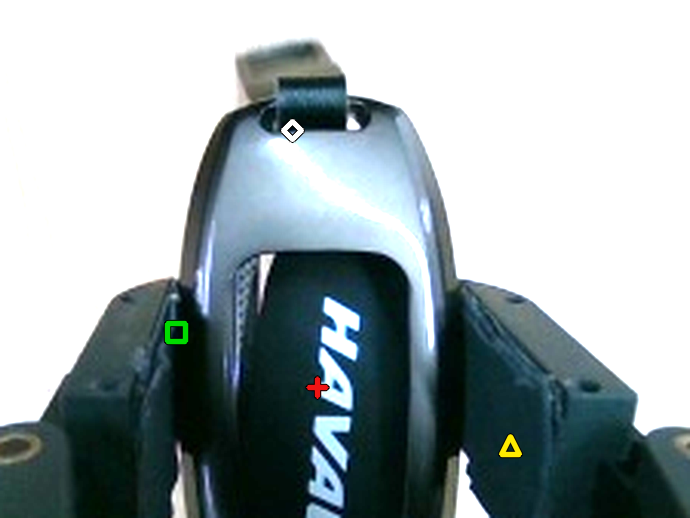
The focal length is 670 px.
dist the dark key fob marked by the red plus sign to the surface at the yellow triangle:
0.024 m
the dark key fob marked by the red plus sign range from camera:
0.086 m
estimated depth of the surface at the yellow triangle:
0.080 m
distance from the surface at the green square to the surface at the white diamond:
0.030 m
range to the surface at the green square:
0.086 m
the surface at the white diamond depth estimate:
0.085 m
